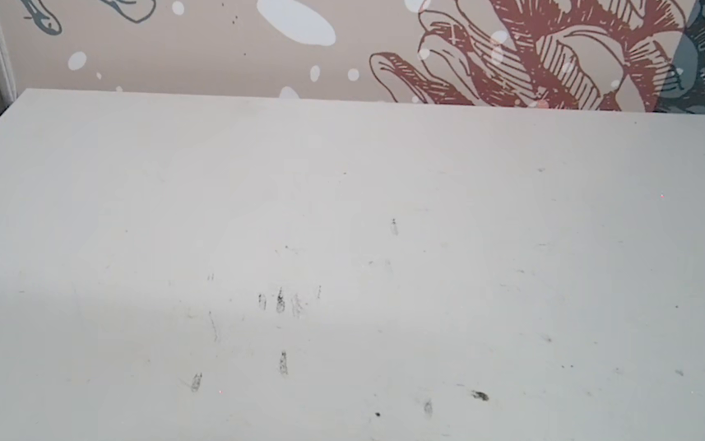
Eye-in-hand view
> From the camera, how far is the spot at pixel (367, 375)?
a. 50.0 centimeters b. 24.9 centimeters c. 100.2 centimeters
b
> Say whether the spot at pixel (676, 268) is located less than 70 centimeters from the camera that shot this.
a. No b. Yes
b
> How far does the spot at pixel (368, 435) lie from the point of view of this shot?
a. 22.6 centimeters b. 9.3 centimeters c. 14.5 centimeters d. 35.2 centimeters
a
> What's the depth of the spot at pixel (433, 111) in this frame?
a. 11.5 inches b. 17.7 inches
b
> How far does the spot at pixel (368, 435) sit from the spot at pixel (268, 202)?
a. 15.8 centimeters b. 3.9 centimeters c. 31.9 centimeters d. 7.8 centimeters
a
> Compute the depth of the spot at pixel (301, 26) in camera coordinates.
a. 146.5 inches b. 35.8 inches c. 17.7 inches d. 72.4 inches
c
